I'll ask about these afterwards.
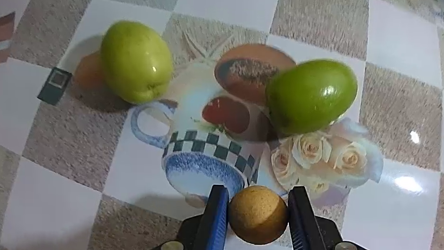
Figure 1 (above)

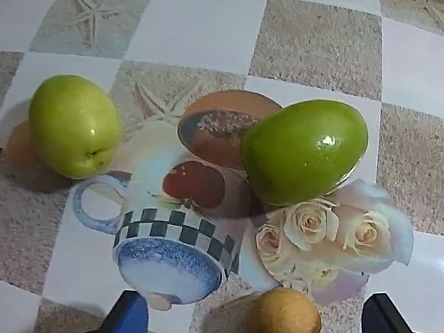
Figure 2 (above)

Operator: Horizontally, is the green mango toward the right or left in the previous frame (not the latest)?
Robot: Right.
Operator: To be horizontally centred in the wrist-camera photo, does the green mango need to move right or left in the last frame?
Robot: Left.
